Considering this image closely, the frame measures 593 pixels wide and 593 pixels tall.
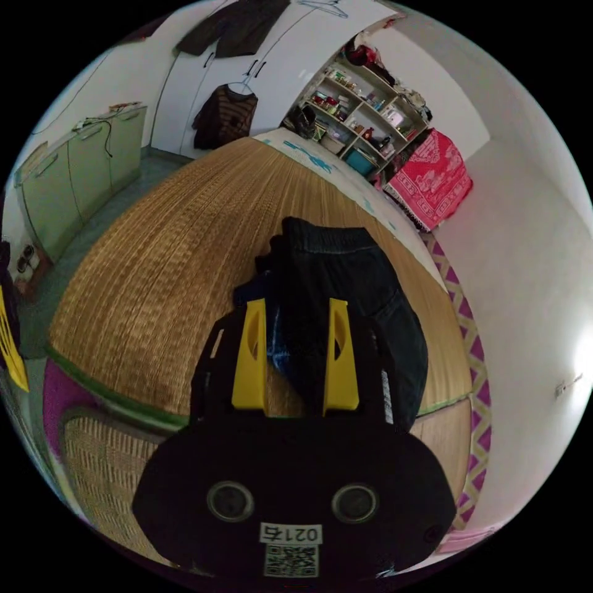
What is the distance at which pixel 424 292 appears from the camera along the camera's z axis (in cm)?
81.9

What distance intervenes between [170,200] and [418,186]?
223.0 centimetres

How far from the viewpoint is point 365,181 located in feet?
4.84

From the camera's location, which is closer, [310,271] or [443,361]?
[310,271]

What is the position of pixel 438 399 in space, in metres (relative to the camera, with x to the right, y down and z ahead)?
(0.519, 0.362, 0.462)

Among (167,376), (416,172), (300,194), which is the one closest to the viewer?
(167,376)

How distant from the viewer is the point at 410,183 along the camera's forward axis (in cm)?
140.1

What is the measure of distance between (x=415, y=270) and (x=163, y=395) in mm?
1162

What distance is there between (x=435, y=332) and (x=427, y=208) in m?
1.77

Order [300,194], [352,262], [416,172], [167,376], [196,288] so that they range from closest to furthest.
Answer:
1. [167,376]
2. [196,288]
3. [352,262]
4. [300,194]
5. [416,172]

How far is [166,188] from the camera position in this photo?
0.25 metres

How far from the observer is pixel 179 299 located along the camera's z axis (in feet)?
0.67

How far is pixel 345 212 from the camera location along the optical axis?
2.166ft

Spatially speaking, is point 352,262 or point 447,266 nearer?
point 352,262

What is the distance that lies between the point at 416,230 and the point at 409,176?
70.9 centimetres

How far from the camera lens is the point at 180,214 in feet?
0.82

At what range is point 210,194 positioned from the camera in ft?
1.01

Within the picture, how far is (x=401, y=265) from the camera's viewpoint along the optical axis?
29.71 inches

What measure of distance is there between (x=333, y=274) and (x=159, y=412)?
32.2cm

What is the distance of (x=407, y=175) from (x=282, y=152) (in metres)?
1.54

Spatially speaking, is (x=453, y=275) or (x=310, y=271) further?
(x=453, y=275)

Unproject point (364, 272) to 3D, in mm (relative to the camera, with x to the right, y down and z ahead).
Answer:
(137, -62, 344)

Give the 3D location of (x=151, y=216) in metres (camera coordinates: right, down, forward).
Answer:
(-0.256, -0.149, 0.218)
